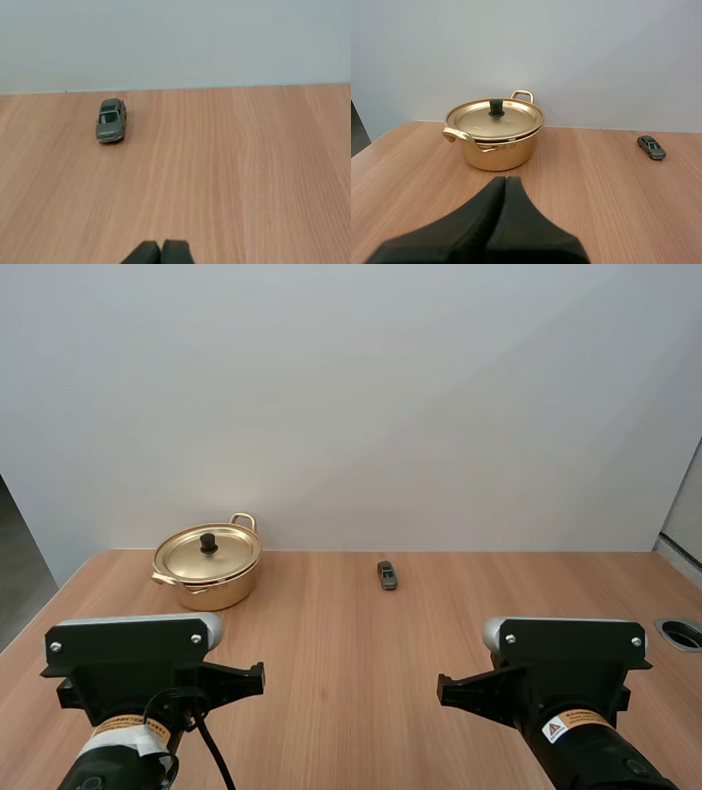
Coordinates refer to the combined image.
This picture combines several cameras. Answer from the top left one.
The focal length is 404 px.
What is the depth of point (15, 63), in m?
0.472
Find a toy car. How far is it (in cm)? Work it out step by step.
Pixel: (111, 120)
Edge pixels: (97, 120), (126, 120)
Apparent span = 126 - 97 = 29 px
True span: about 2.9 cm
Depth = focal length * true span / apparent span = 404 * 2.9 / 29 = 40.4 cm
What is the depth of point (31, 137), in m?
0.410
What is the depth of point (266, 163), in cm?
35.8
